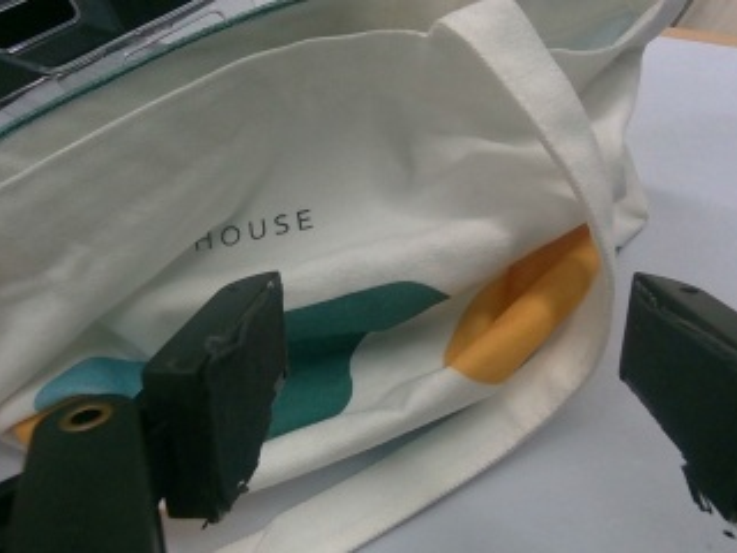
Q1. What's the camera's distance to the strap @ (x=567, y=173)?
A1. 150 mm

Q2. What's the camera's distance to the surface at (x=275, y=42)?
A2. 184 mm

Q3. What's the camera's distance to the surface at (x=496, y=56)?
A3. 156 mm

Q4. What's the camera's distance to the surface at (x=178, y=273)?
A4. 217 mm

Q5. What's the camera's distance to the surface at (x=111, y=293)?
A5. 199 mm

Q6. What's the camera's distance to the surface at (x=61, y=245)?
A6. 183 mm

